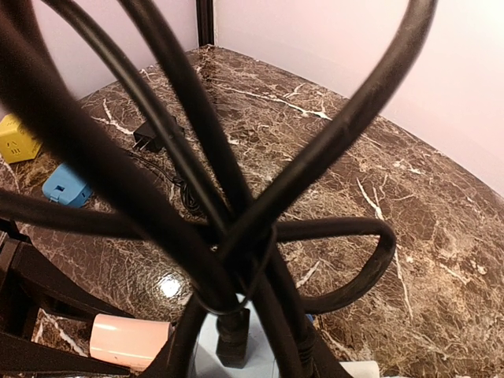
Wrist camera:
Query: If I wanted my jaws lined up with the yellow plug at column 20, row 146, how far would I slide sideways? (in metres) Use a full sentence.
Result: The lateral move that lines the hand up with the yellow plug at column 20, row 146 is 0.323 m to the left.
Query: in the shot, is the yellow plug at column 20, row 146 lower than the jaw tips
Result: No.
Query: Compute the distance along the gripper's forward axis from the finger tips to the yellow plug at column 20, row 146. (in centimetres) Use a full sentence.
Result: Measured along the approach axis, the fingertips are short of the yellow plug at column 20, row 146 by 22.6 cm.
